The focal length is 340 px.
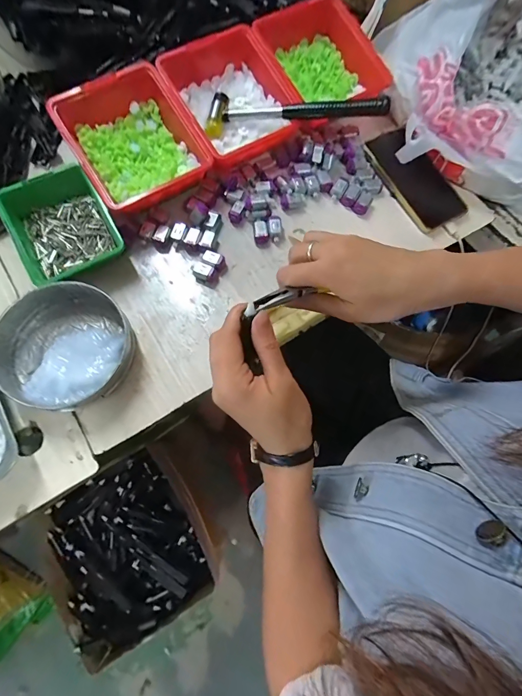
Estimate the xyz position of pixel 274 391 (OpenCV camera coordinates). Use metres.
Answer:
(0.010, 0.033, 0.258)

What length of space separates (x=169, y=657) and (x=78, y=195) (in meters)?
1.107

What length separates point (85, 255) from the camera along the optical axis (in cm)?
41.2

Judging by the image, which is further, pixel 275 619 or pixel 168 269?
pixel 168 269

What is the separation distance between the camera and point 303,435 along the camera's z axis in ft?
0.872

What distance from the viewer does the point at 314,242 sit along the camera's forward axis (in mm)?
303

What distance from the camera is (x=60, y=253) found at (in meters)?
0.410

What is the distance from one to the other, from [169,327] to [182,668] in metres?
0.996

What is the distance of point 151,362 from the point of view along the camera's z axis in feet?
1.325

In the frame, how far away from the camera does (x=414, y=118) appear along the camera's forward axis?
436 mm

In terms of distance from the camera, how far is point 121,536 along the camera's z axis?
2.096ft

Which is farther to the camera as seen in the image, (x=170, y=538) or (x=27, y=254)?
(x=170, y=538)

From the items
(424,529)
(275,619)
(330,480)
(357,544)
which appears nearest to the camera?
(424,529)

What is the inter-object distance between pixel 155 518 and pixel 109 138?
649 mm

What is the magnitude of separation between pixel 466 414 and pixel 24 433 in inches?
17.37

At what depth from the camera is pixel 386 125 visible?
20.63 inches

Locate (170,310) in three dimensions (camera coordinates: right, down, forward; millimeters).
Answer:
(-112, -46, 420)

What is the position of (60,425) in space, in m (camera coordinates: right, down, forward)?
(-0.223, 0.086, 0.378)

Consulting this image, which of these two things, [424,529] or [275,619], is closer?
[424,529]

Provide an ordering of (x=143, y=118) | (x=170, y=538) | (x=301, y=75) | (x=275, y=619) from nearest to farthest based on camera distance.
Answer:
(x=275, y=619) → (x=143, y=118) → (x=301, y=75) → (x=170, y=538)

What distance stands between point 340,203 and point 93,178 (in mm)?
320

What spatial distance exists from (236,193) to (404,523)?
0.429 m

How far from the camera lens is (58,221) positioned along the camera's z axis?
420mm
